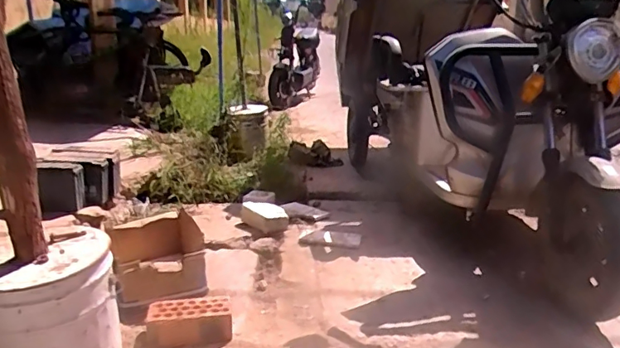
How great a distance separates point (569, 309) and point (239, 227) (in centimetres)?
139.0

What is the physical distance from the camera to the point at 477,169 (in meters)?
1.900

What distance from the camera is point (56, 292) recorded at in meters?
1.008

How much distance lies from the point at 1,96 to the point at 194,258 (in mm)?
806

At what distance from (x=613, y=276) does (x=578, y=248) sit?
0.128m

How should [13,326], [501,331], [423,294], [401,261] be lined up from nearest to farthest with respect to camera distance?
[13,326]
[501,331]
[423,294]
[401,261]

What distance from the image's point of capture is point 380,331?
5.050ft

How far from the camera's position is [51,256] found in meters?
1.073

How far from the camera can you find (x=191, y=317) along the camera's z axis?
1434 mm

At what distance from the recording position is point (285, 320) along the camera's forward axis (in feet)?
5.296

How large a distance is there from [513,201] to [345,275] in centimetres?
69.7

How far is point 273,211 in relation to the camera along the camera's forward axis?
93.49 inches

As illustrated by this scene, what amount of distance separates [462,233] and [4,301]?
1.644 m

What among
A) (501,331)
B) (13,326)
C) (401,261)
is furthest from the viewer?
(401,261)

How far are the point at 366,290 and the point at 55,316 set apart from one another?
1.060 metres

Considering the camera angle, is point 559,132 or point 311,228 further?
point 311,228

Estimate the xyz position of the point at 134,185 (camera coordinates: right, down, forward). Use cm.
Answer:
(-85.9, 5.5, 247.4)

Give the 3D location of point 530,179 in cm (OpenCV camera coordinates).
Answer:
(80.1, 2.0, 183.1)

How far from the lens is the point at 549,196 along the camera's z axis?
62.36 inches

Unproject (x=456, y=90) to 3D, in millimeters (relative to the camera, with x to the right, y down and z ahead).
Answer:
(526, -300, 1817)

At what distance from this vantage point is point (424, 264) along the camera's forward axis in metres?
2.005

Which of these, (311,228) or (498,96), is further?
(311,228)
